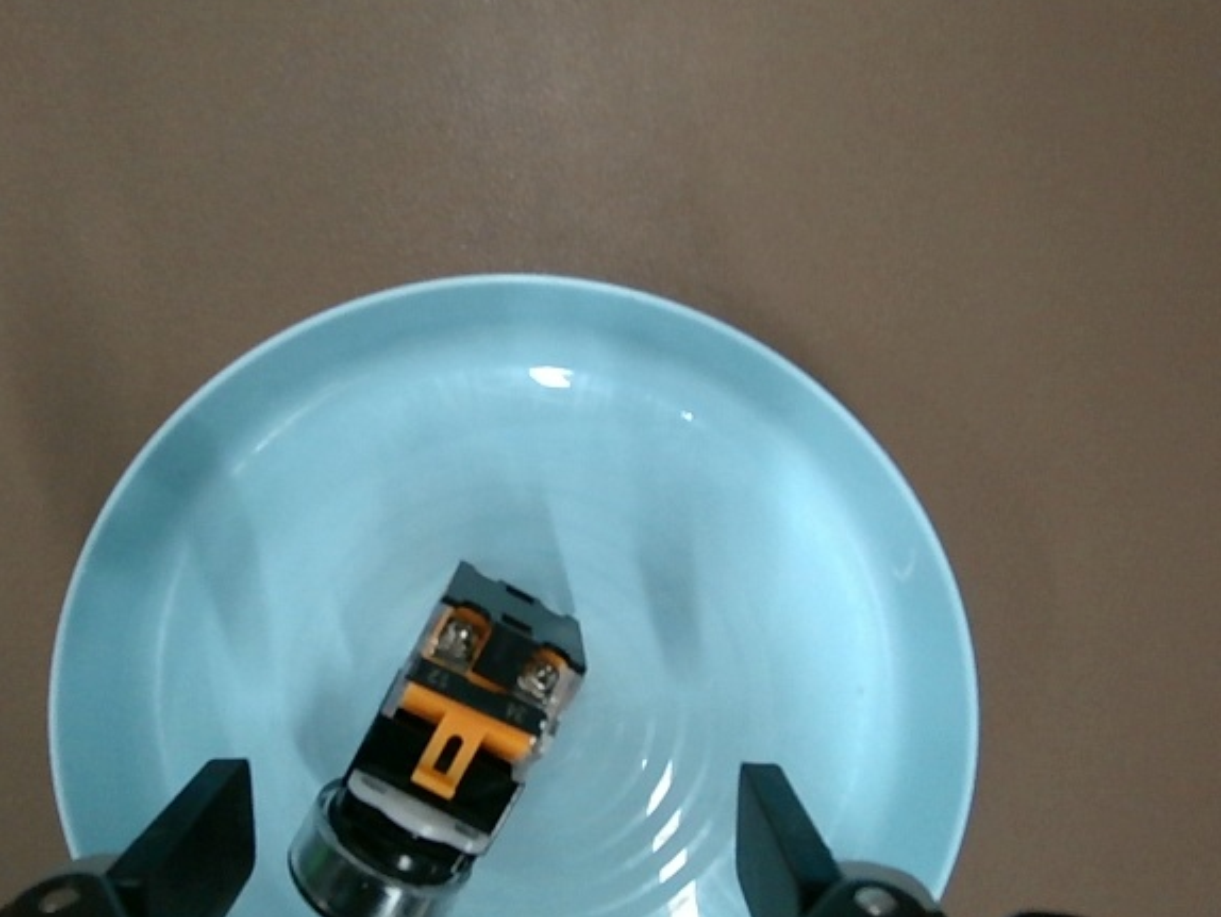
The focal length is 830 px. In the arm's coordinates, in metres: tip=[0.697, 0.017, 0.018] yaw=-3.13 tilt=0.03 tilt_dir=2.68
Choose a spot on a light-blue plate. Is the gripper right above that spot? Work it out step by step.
Light-blue plate: at (586, 439)
Spot straight below the gripper: (495, 808)
Error right in the image ≈ 0.021 m
Error up in the image ≈ 0.073 m
Image right, in the arm's axes = (cos(yaw), sin(yaw)) = (cos(-3.13), sin(-3.13)) = (-1.000, -0.012)
Image up, in the arm's axes = (-sin(yaw), cos(yaw)) = (0.012, -1.000)
Move = error right * image right + error up * image up = 0.021 * (-1.000, -0.012) + 0.073 * (0.012, -1.000) = (-0.020, -0.073) m
New position = tip + move = (0.697, 0.017) + (-0.020, -0.073) = (0.677, -0.056) m
Distance to move = sqrt((-0.020)^2 + (-0.073)^2) = 0.076 m
Lined up (within 0.02 m)? 0.076 >= 0.02, so no
